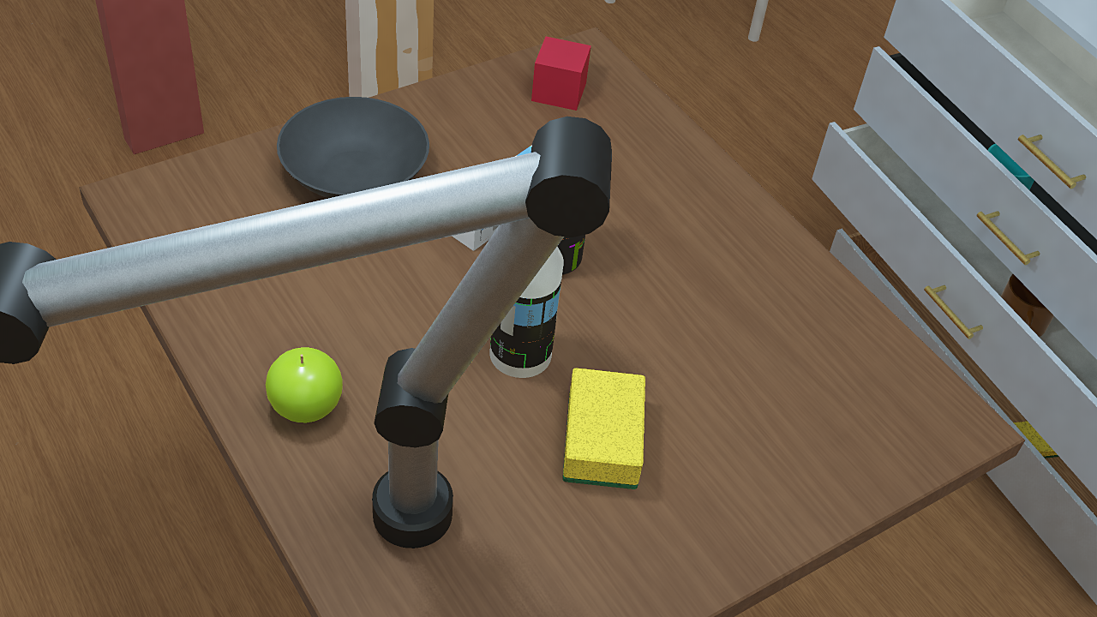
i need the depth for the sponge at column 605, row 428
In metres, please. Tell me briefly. 1.17 m or so.
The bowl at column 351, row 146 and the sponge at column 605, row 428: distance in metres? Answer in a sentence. That's roughly 0.50 m.
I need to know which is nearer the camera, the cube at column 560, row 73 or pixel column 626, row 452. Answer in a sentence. Pixel column 626, row 452 is closer to the camera.
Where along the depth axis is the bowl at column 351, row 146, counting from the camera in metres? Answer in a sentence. The bowl at column 351, row 146 sits about 1.46 m away.
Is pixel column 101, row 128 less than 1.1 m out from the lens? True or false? false
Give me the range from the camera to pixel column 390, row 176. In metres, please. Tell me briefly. Roughly 1.44 m.
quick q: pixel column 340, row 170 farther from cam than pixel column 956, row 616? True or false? false
